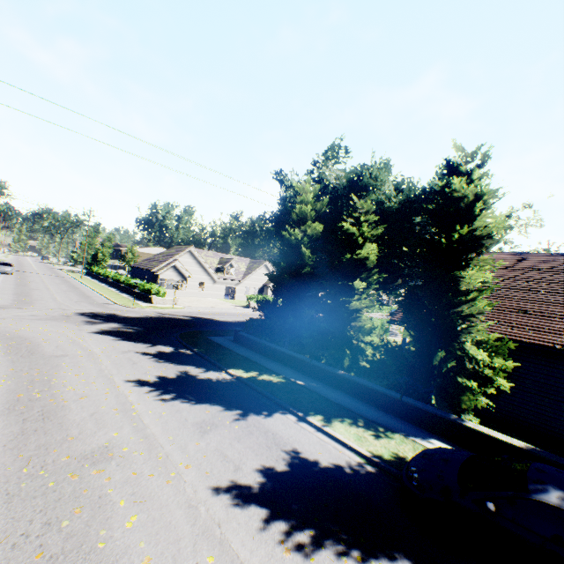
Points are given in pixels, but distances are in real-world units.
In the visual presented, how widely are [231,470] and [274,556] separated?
218 cm

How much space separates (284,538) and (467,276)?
995 centimetres

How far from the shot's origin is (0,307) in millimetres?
19203

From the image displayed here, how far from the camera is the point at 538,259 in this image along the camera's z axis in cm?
1467

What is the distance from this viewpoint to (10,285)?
97.3 ft

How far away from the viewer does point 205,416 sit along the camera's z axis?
8812mm

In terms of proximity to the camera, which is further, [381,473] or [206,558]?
[381,473]

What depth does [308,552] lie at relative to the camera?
4828mm

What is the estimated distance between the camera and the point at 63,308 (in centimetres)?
2180

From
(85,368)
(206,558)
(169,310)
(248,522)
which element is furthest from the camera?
(169,310)

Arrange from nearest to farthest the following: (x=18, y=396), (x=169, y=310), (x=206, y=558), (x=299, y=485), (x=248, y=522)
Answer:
(x=206, y=558) < (x=248, y=522) < (x=299, y=485) < (x=18, y=396) < (x=169, y=310)

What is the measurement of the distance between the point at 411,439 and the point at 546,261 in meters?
12.4

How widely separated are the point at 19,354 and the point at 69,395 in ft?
16.3

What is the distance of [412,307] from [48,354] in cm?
1527

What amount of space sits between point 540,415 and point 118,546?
1398cm

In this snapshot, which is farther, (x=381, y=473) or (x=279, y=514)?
(x=381, y=473)

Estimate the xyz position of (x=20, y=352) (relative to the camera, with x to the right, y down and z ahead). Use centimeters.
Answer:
(-1109, 297, 1197)

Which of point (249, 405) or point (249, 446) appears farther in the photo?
point (249, 405)

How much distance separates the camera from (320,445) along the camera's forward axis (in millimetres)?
8117

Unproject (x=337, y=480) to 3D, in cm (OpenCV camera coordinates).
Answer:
(131, 474, 673)

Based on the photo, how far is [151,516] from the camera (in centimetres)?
508

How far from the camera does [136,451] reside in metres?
6.75

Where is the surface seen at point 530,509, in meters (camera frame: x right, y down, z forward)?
(4.16, 3.82, 4.73)
